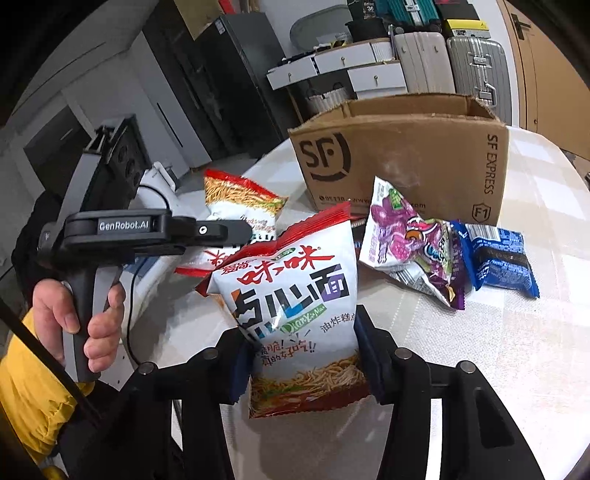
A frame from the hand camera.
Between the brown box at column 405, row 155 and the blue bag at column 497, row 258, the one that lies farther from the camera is the brown box.
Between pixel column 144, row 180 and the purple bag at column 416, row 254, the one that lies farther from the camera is pixel column 144, row 180.
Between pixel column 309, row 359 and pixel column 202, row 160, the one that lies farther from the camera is pixel column 202, row 160.
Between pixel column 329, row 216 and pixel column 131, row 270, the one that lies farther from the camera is pixel column 131, row 270.
